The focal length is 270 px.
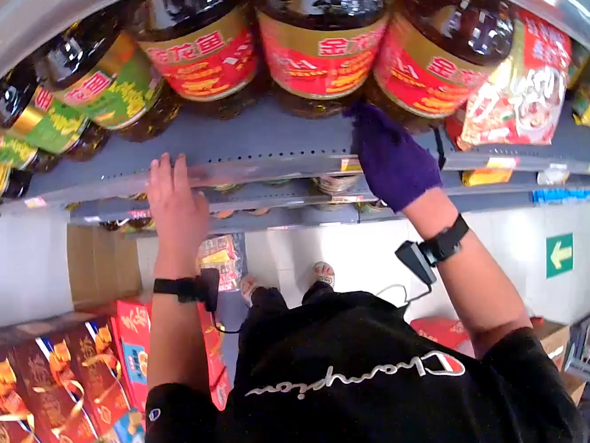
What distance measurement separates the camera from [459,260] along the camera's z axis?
30.8cm

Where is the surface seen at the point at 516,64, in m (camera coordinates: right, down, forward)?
(0.377, -0.262, 0.286)

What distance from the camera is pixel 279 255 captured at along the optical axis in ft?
4.474

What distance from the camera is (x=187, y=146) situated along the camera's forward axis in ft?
1.513

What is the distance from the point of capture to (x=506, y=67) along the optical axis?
11.51 inches

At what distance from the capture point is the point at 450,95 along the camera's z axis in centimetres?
27.1

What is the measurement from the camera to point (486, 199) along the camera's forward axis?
3.813ft

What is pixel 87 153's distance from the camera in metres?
0.443

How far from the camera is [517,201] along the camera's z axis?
116.9 centimetres

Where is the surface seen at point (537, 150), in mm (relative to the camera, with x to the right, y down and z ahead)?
(551, -158, 416)

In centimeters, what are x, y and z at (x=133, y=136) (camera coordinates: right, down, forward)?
(-30.8, -16.2, 43.7)

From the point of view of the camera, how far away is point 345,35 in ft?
0.699
